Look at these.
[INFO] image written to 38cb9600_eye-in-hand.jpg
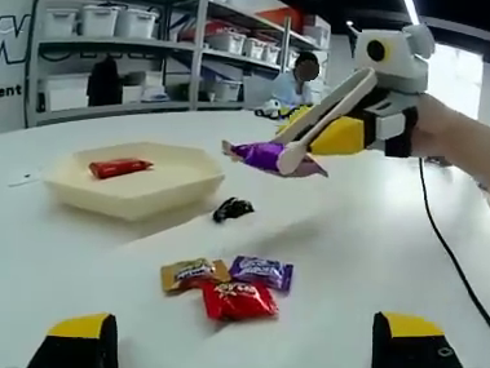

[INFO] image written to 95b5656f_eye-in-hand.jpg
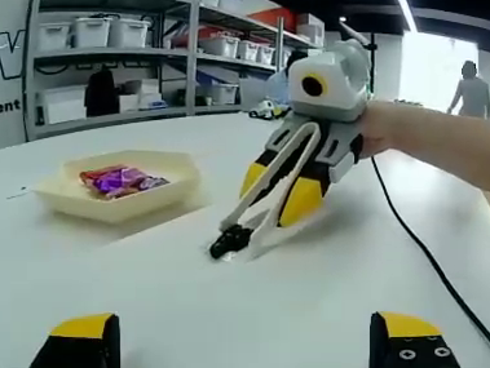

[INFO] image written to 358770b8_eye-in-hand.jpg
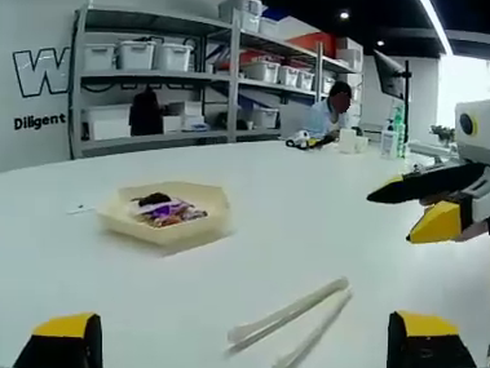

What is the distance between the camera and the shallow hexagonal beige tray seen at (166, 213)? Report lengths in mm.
413
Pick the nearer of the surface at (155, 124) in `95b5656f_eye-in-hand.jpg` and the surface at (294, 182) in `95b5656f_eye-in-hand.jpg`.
surface at (294, 182) in `95b5656f_eye-in-hand.jpg`
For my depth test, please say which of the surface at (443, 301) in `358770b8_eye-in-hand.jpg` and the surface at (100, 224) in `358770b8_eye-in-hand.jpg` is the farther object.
surface at (100, 224) in `358770b8_eye-in-hand.jpg`
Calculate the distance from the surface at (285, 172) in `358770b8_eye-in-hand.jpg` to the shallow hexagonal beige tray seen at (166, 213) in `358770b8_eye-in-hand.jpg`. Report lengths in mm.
463
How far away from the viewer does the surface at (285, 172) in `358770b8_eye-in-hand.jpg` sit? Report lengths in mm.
798
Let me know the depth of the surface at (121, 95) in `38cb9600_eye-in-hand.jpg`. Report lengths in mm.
2287
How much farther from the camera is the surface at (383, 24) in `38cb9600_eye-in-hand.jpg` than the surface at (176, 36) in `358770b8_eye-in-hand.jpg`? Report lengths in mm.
1289
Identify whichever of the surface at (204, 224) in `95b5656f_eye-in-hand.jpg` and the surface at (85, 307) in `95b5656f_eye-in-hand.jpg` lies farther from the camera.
surface at (204, 224) in `95b5656f_eye-in-hand.jpg`
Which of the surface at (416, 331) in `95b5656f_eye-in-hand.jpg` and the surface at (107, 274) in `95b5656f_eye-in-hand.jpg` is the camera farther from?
surface at (107, 274) in `95b5656f_eye-in-hand.jpg`
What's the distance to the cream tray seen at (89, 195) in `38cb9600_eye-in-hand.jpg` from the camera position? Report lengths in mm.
221
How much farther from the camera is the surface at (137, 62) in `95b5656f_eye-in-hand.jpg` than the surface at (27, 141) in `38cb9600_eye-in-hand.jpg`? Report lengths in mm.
2121
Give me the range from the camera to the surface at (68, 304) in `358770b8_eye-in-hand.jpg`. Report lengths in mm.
207
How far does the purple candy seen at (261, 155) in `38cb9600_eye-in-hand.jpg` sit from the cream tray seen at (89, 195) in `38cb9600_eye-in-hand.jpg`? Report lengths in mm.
157
